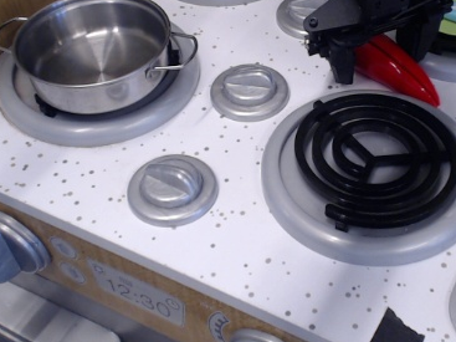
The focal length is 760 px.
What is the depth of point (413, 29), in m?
0.508
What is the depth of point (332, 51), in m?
0.473
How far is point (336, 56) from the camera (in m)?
0.476
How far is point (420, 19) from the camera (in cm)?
48.6
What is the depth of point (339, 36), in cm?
47.4
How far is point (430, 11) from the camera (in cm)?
48.4
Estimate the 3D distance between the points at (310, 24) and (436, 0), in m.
0.086
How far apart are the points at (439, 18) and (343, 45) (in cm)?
6.6
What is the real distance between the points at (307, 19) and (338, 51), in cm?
2.9
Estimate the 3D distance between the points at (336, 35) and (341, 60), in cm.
1.8
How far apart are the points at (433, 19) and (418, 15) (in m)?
0.010
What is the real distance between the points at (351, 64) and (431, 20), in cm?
5.9
